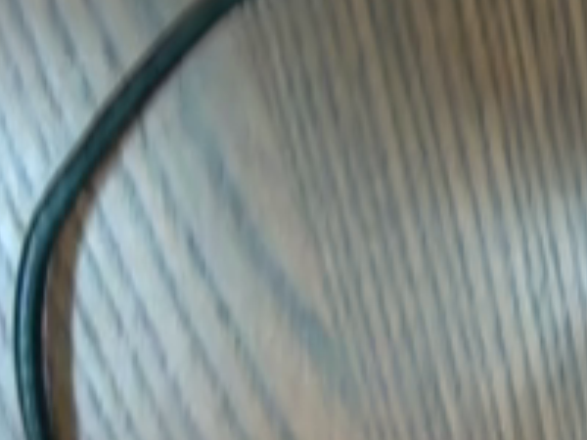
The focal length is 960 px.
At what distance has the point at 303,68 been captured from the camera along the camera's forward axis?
162 millimetres

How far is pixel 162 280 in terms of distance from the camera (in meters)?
0.181

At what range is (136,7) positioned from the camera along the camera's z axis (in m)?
0.165

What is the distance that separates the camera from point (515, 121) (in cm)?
15.7

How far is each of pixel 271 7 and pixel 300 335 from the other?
0.059 metres

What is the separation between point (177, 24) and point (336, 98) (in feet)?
0.092

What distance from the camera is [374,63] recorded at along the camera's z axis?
15.9 centimetres

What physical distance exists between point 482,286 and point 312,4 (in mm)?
57

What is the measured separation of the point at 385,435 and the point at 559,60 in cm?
7.9

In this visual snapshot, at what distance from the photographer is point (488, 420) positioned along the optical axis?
0.177m

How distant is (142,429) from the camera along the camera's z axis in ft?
0.634

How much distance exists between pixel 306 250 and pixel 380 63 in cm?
3.7

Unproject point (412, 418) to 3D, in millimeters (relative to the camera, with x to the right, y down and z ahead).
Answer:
(23, 37, 180)

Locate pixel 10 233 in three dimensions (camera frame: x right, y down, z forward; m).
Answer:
(-0.048, 0.002, 0.184)

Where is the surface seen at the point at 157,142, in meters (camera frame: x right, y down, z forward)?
(-0.022, -0.013, 0.172)

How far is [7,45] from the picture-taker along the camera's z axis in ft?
0.563

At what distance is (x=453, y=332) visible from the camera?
173mm

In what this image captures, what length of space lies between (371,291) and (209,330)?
31mm
